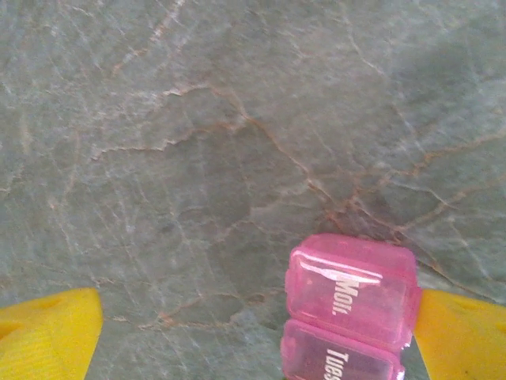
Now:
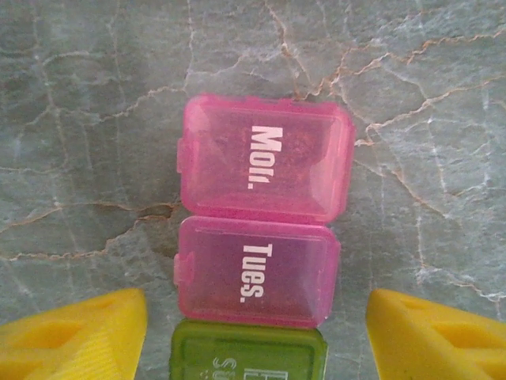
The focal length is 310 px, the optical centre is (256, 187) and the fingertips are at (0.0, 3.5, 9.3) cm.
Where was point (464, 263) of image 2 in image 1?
out of view
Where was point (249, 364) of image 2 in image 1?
out of view
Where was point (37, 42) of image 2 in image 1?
[170, 205]
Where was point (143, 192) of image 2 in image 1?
[243, 287]
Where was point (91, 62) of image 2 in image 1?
[197, 211]
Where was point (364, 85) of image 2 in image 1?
[380, 198]
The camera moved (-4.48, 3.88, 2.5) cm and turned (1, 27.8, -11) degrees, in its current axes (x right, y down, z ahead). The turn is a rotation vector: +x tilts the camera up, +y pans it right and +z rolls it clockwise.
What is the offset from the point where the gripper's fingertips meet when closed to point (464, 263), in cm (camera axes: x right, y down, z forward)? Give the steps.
In image 1: out of view, so can't triangulate
Depth: about 9.9 cm
Right of the camera: about 6.8 cm
Down from the camera: about 2.5 cm
From the fingertips = (right, down, depth) - fingertips = (6.8, 2.5, 9.9) - (0.0, 3.5, 9.3) = (6.8, -1.0, 0.6) cm
Would the fingertips close on that exact spot? no
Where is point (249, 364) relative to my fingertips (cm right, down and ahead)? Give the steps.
In image 1: out of view, so can't triangulate
Depth: about 8.7 cm
Right of the camera = (x - centre x) * depth / focal length = (249 - 256) * 8.7 / 310 = -0.2 cm
Down from the camera = (y - centre y) * depth / focal length = (364 - 187) * 8.7 / 310 = 5.0 cm
From the fingertips = (right, down, depth) - fingertips = (-0.2, 5.0, 8.7) - (0.0, 3.5, 9.3) = (-0.2, 1.5, -0.6) cm
Would the fingertips close on that exact spot? maybe
